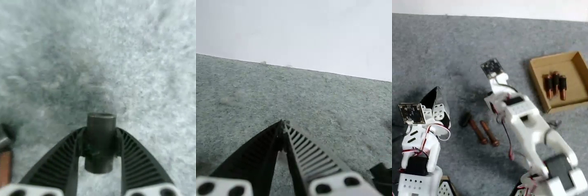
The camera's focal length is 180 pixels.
Q1. What's the depth to the surface at (41, 102) (centimetres)? Digits only.
A1. 16.1

Q2. Does the camera see the black sleeve located at (99, 153) from a shorter distance than the copper bolt shank located at (5, 169)?
A2. Yes.

Q3. Can you tell how far the surface at (23, 6) is from the camera (centimetres)? Digits only.
A3. 17.4

Q4. Measure the black sleeve located at (99, 153) to the copper bolt shank located at (5, 169), straight line. Give it in centimetres. Digits only.
A4. 8.4

Q5. What's the distance from my viewpoint to the surface at (44, 185) (centimetres)? Digits only.
A5. 7.9

